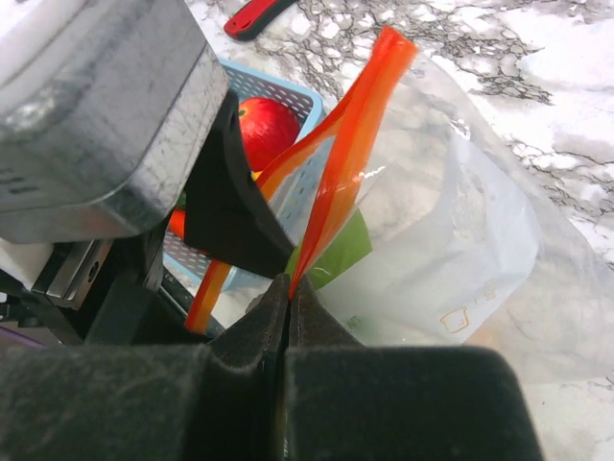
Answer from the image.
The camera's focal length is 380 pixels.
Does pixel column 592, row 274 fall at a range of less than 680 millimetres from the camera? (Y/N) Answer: Y.
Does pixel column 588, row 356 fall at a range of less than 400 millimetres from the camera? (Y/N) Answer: Y.
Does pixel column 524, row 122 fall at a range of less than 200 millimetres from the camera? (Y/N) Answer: N.
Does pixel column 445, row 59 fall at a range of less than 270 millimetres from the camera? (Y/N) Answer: N.
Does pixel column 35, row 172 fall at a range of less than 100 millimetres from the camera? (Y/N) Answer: Y.
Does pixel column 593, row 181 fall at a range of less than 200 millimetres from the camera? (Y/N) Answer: N.
